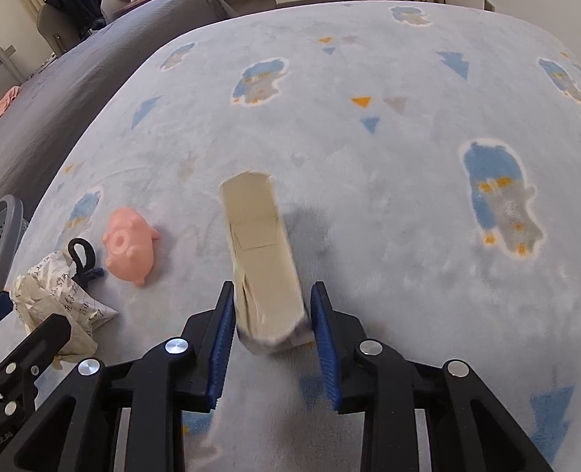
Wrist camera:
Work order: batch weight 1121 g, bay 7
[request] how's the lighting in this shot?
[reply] Soft and fairly dim, with no harsh glare.
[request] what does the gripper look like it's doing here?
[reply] grasping a long beige object
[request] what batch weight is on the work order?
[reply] 1121 g
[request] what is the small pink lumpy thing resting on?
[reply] a pale patterned cloth-like surface
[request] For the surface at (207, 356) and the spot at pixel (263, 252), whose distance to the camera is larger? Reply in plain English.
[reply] Given the surface at (207, 356) and the spot at pixel (263, 252), the farther one from the lens is the spot at pixel (263, 252).
